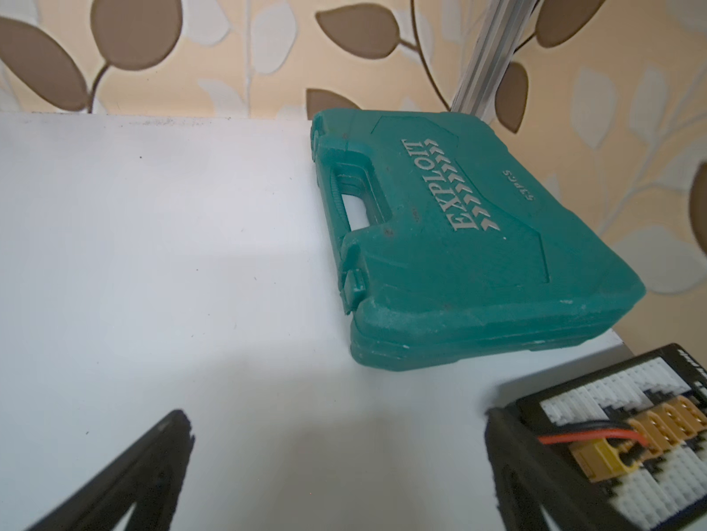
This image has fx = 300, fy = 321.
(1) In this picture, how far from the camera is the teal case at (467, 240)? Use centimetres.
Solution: Maybe 20.5 cm.
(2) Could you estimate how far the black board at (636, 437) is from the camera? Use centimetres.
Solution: I'd estimate 16.2 cm.
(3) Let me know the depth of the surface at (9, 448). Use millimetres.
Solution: 131 mm.
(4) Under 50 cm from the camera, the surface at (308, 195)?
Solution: yes
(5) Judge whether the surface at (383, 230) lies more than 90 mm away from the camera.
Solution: yes
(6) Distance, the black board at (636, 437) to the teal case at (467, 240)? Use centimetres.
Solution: I'd say 12.5 cm.
